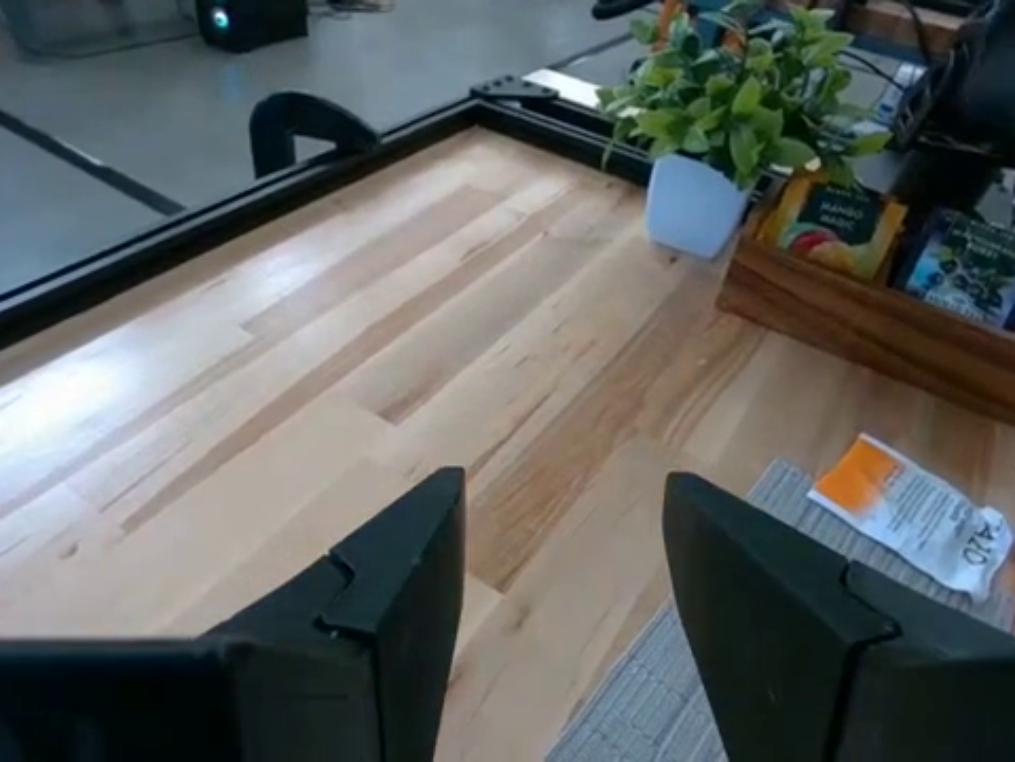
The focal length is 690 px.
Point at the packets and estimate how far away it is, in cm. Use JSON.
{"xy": [969, 263], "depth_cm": 38.7}
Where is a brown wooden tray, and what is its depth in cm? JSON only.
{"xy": [935, 348], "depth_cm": 38.1}
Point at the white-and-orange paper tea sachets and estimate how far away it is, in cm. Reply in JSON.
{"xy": [910, 509], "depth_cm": 32.4}
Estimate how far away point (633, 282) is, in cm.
44.8
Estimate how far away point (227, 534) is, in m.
0.274
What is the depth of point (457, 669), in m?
0.244
